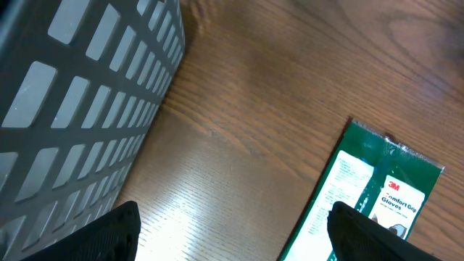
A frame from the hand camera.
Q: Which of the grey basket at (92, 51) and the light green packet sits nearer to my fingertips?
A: The grey basket.
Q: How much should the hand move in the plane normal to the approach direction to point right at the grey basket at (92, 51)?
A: 6.6 cm left / 5.8 cm up.
